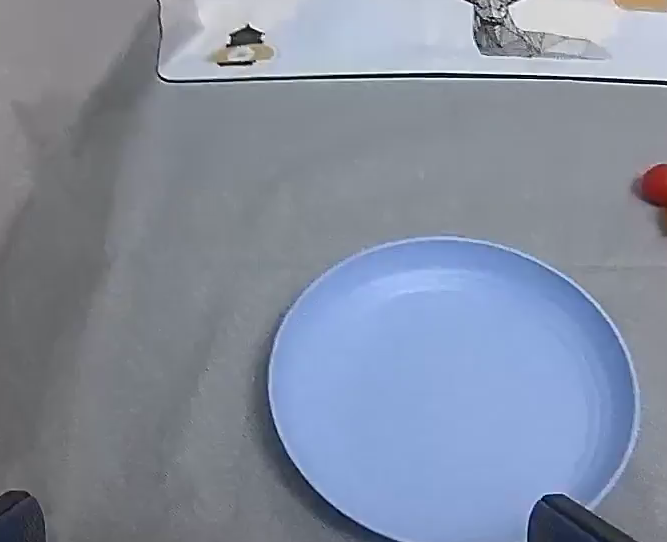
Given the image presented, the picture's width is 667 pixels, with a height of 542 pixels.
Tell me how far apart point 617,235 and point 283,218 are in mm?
220

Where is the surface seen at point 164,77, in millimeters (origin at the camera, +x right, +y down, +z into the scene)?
(-136, -159, 583)

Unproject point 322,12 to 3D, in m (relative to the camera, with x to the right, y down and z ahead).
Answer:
(-0.008, -0.237, 0.654)

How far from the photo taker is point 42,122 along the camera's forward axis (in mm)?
381

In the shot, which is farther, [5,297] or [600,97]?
[600,97]

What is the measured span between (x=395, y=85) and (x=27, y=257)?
33.4cm

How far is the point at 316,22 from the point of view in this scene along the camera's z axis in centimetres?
64.6

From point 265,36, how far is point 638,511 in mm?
490

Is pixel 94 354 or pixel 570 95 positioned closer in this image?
pixel 94 354

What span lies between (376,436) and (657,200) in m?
0.269

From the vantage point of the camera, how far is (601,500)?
34.3 cm

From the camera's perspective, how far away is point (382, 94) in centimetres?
57.2

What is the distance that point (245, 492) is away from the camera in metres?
0.347

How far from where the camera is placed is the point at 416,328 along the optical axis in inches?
16.20

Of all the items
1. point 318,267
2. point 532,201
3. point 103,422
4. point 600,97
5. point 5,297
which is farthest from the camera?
point 600,97

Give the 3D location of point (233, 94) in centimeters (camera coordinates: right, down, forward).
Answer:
(-7.8, -14.0, 57.4)

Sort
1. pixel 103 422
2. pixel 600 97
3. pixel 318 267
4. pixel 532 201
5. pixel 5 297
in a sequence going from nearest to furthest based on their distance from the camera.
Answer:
pixel 5 297 → pixel 103 422 → pixel 318 267 → pixel 532 201 → pixel 600 97

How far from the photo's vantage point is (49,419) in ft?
1.183

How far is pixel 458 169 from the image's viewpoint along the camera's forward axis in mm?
512

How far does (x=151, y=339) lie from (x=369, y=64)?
30.9 cm

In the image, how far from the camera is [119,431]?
373 mm

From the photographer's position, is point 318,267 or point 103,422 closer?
point 103,422

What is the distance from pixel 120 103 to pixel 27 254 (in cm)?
16.0
